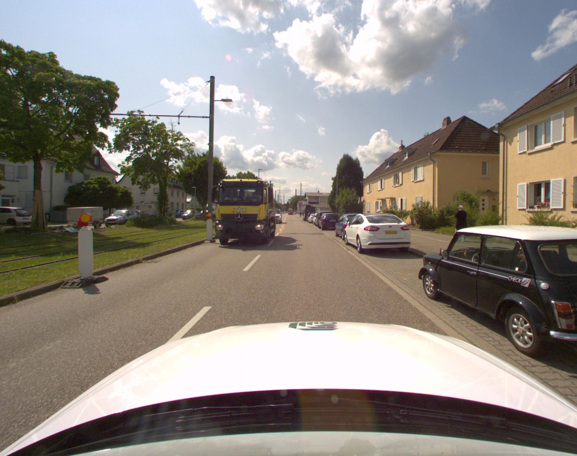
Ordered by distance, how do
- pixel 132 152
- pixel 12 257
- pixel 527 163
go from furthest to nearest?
pixel 132 152 > pixel 527 163 > pixel 12 257

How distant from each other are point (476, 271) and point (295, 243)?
1129 cm

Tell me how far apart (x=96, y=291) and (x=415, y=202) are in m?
26.7

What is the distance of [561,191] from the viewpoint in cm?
1207

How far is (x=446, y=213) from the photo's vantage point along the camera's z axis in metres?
20.9

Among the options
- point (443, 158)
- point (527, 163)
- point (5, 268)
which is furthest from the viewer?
point (443, 158)

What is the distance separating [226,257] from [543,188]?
14938 millimetres

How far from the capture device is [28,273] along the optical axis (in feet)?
26.9

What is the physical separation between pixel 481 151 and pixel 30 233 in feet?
101

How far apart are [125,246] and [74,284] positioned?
320 inches

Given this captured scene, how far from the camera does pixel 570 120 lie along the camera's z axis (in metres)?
11.5

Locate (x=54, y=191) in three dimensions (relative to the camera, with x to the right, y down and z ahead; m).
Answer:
(-25.23, -3.95, 33.79)

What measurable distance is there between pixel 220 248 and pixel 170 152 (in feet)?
77.6

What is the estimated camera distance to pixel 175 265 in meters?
8.93

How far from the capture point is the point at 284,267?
838 cm

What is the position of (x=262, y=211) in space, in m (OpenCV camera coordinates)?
(-1.19, -0.80, 14.22)

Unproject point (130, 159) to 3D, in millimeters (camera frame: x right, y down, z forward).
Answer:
(-16729, -7227, 32286)

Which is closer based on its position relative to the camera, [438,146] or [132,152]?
[438,146]

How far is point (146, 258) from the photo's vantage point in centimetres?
986

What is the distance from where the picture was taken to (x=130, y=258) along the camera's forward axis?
384 inches

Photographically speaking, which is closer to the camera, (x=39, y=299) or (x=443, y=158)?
(x=39, y=299)

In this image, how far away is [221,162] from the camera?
2118 inches

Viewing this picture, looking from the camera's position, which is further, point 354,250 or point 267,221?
point 267,221
